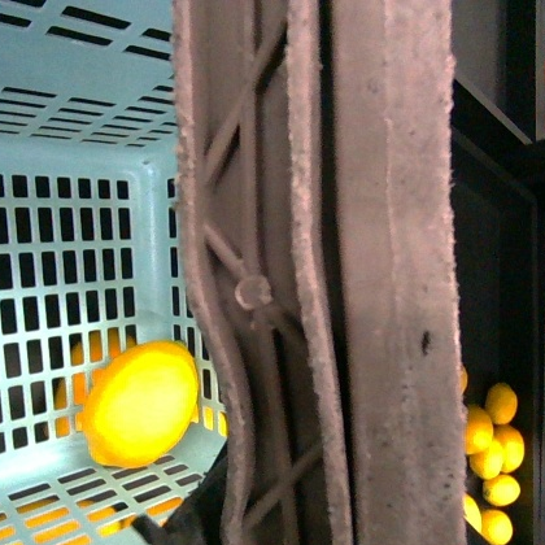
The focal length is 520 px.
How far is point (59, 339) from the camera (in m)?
0.324
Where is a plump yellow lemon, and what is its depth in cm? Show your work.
Pixel: (143, 404)
Edges: (87, 441), (196, 368)
Size in pixels = √((196 - 87)² + (441 - 368)²) = 131 px
True size ≈ 8.2 cm
Distance = focal length × true size / size in pixels = 520 × 8.2 / 131 = 32.5 cm
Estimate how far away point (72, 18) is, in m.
0.168
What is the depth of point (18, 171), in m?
0.296
